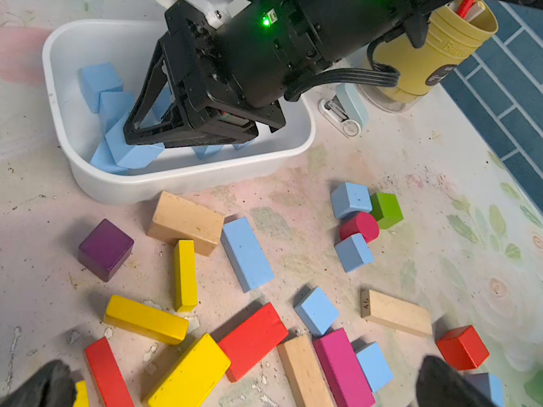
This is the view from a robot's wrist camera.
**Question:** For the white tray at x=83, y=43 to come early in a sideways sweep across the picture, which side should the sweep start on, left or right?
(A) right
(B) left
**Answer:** (B) left

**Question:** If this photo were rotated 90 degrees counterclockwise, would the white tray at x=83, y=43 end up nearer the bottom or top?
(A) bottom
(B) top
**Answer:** (A) bottom

